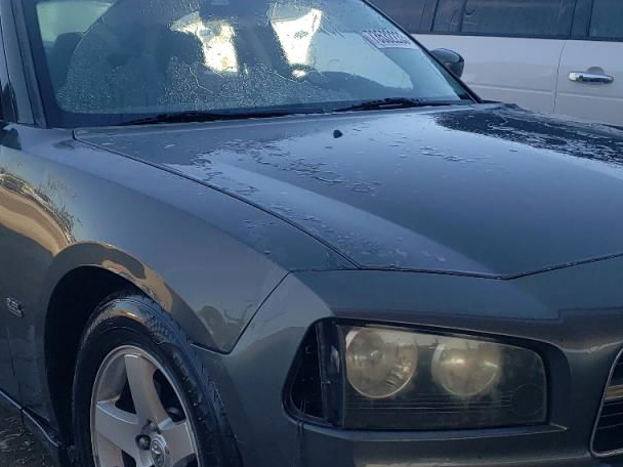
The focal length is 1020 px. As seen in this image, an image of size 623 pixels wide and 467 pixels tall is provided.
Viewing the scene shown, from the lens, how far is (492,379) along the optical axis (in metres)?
1.90

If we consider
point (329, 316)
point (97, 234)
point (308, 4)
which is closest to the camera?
point (329, 316)

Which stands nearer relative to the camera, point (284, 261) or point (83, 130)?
point (284, 261)

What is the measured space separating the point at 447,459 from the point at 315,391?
0.90 feet

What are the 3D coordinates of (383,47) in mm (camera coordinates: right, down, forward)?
(260, -670, 3724)

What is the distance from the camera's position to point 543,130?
3108 mm

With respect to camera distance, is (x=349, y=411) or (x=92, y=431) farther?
(x=92, y=431)

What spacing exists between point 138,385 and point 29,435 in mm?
1310

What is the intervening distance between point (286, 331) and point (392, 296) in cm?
21

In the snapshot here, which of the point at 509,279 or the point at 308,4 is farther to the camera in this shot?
the point at 308,4

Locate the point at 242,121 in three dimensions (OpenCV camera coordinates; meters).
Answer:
(-0.20, -0.33, 3.00)

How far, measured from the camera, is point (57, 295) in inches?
104

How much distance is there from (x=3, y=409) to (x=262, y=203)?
201 cm

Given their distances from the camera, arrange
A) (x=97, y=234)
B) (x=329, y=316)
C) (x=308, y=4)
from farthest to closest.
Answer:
(x=308, y=4), (x=97, y=234), (x=329, y=316)

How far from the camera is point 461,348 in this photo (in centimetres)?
190

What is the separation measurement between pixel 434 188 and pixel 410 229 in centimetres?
28

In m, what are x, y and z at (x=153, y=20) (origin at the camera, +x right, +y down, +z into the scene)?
(-0.50, -0.67, 3.22)

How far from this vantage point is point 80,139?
2770 mm

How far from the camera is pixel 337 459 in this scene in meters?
1.85

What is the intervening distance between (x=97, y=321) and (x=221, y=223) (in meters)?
0.52

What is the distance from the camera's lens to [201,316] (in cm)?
211

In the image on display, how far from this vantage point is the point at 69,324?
2733 millimetres

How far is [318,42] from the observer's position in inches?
140
